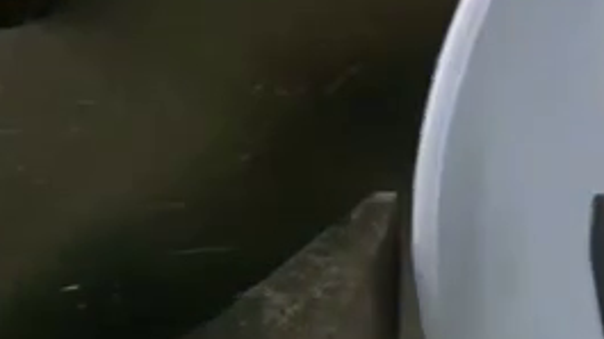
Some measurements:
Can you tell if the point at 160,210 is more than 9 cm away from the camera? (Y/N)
Y
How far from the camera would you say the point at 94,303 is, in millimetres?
181 mm
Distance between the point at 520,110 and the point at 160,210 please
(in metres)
0.094 m
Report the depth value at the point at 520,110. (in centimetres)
10.4 cm
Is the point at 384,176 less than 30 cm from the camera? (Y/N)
Y
